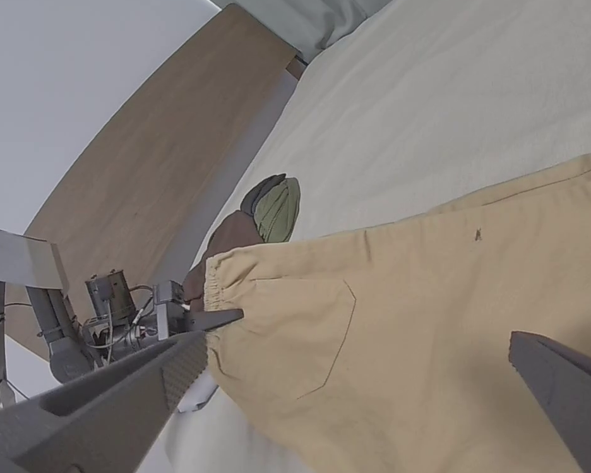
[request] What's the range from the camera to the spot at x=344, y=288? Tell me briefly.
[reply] Estimated at 331 mm.
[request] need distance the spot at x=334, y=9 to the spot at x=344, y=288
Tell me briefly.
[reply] I'd say 1249 mm.
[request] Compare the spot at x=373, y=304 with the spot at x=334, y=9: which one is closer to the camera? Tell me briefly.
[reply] Pretty sure it's the spot at x=373, y=304.
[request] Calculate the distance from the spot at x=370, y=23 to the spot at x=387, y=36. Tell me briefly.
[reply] Somewhere around 336 mm.
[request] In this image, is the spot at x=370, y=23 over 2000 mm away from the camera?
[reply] No
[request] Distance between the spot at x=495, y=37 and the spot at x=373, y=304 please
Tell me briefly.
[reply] Roughly 403 mm.
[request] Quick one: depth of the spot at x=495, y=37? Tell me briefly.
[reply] The spot at x=495, y=37 sits about 351 mm away.
